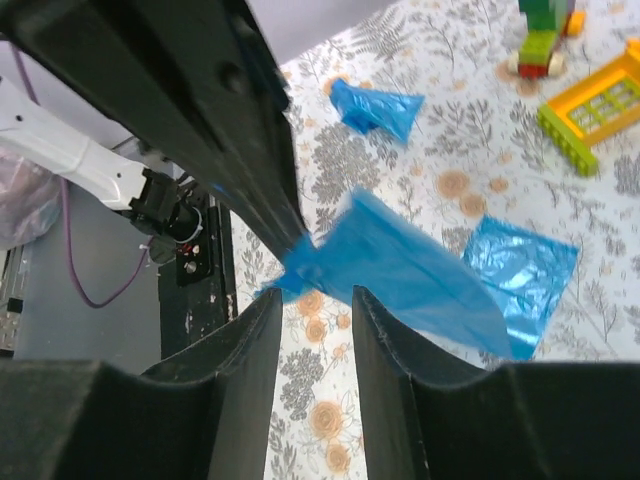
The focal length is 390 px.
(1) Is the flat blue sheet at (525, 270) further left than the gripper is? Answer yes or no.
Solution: no
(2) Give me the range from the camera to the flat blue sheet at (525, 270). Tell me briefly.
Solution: Somewhere near 42.1 centimeters.
